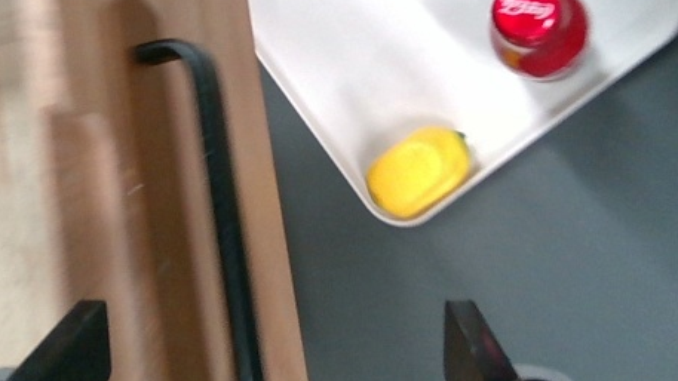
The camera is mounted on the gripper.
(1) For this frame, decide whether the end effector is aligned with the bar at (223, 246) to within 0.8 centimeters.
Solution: No.
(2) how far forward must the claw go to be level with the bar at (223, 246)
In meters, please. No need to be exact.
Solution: 0.02 meters.
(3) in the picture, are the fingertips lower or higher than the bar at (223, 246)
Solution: Lower.
